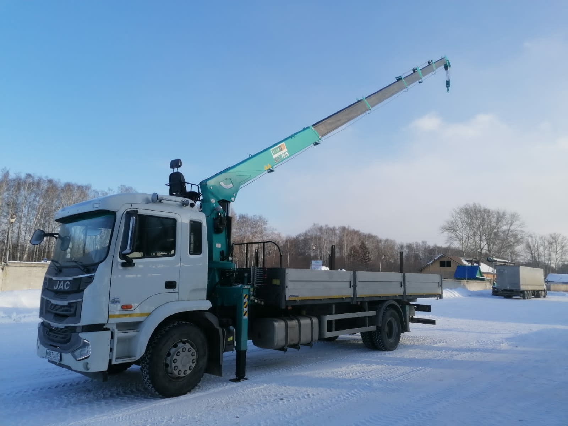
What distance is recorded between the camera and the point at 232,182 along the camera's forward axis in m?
8.73

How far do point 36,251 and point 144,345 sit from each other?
47304mm

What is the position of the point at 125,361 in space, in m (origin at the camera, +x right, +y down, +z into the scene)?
(-2.23, 2.08, 5.73)

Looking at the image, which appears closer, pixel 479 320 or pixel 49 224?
pixel 479 320

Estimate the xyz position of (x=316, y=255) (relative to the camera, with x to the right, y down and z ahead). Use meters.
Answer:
(5.81, 7.61, 73.94)

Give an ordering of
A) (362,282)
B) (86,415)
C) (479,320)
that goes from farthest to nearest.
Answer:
(479,320) → (362,282) → (86,415)

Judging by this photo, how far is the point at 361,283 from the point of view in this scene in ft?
31.4

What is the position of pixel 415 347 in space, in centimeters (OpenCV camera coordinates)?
(351, 359, 1091)

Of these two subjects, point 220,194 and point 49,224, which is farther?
point 49,224

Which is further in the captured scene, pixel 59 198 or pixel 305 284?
pixel 59 198

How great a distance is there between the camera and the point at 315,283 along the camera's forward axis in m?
8.28

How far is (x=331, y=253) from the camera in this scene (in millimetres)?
9305

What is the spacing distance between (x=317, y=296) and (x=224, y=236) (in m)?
2.27

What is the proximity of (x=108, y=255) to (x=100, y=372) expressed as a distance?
1.61 m

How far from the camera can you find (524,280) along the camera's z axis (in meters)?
39.8

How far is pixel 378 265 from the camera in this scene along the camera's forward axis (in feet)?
217

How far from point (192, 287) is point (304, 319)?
279 centimetres

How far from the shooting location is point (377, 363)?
28.5 ft

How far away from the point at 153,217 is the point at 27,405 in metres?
3.10

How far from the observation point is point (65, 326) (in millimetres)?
5648

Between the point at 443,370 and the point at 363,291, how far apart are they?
240 cm

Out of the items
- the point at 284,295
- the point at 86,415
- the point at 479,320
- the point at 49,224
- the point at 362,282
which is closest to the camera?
the point at 86,415

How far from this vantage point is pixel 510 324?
16.1m
